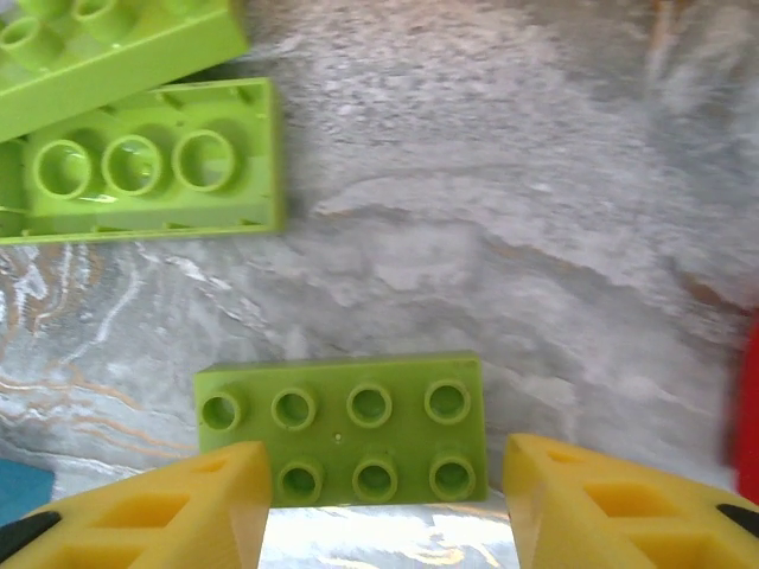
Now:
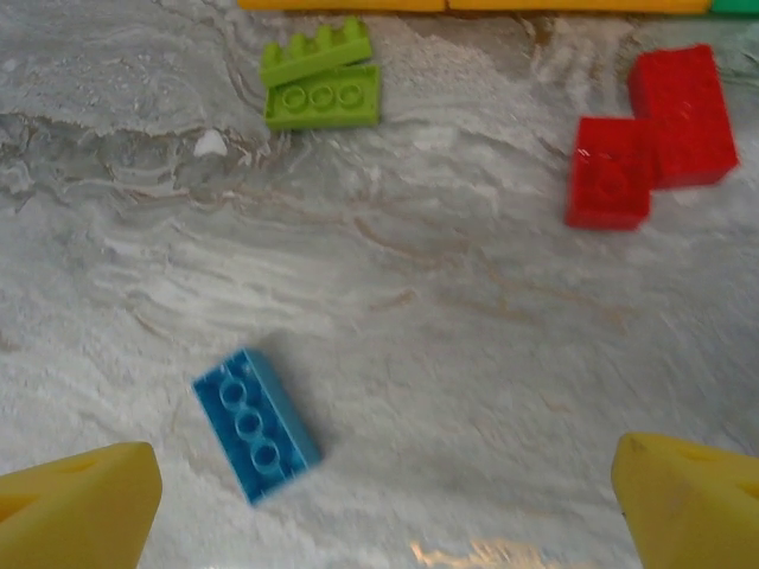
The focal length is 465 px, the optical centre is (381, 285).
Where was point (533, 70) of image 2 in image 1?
[651, 73]
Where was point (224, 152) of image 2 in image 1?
out of view
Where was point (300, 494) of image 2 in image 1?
out of view
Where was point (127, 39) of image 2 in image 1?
out of view
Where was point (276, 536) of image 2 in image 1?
out of view
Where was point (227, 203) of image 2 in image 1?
out of view
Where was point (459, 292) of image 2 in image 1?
out of view
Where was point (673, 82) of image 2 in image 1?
out of view
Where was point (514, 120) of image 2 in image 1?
[608, 211]
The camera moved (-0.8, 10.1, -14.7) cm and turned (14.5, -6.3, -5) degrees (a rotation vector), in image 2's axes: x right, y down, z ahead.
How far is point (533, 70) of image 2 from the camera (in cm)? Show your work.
Match in image 1: (651, 73)
Lens distortion: small
Without the rotation = (651, 73) rotated by (-14.5, 6.3, 5) degrees = (713, 219)
Shift in x = 713 - 533 = 180 px
Pixels from centre = 713 - 381 = 332 px
Depth = (focal length * move right - pixels from centre * move ahead) / shift = (465 * (-0.8) - 332 * (-14.7)) / 180 = (-372 - (-4880.4)) / 180 = 4508.4 / 180 = 25.0 cm
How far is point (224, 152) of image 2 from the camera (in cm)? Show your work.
Match in image 1: out of view, so can't triangulate
Depth: about 27.3 cm
